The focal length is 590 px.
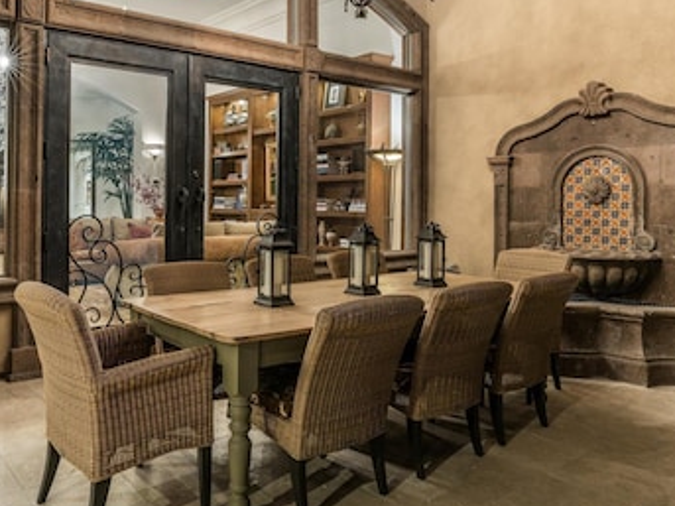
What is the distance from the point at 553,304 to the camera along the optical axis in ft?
10.5

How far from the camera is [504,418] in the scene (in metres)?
3.58

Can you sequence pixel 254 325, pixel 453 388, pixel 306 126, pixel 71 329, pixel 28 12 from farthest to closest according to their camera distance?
pixel 306 126 → pixel 28 12 → pixel 453 388 → pixel 254 325 → pixel 71 329

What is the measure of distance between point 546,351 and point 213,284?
1.81m

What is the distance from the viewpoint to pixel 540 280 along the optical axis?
3047 millimetres

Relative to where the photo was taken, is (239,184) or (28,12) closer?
(28,12)

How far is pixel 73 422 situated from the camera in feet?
6.79

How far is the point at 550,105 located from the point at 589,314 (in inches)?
78.4

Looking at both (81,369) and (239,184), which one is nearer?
(81,369)

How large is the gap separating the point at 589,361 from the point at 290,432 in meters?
2.86

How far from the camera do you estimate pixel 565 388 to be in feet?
13.7

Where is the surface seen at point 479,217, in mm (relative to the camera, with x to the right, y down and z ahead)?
(1339, -369, 5993)

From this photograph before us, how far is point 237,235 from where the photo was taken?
5.15 meters

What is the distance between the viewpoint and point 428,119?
20.6 feet

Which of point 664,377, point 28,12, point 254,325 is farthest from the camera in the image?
point 664,377

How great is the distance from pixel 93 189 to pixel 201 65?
1.30 metres

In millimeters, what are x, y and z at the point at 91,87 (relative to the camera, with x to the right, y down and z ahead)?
(-1754, -1176, 3958)

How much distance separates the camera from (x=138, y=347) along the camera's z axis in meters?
2.72

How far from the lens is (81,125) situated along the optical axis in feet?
12.9

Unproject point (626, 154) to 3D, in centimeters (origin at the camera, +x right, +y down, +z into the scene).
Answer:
(227, -81, 501)

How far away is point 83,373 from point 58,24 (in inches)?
111

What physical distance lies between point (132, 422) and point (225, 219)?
323 centimetres

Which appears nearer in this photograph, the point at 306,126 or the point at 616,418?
the point at 616,418
